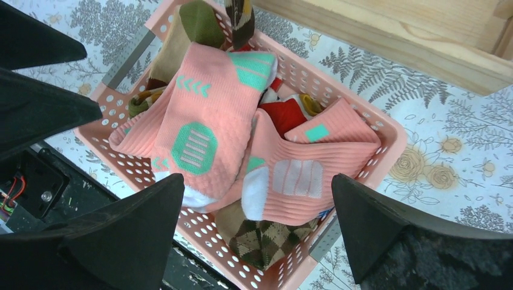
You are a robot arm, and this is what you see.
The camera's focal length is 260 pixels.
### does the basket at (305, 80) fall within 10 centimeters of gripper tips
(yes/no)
No

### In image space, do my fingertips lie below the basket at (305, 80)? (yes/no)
Yes

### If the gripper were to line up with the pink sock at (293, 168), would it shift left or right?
Right

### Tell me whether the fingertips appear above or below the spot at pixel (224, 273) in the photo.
Above

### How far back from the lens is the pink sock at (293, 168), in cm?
27 centimeters

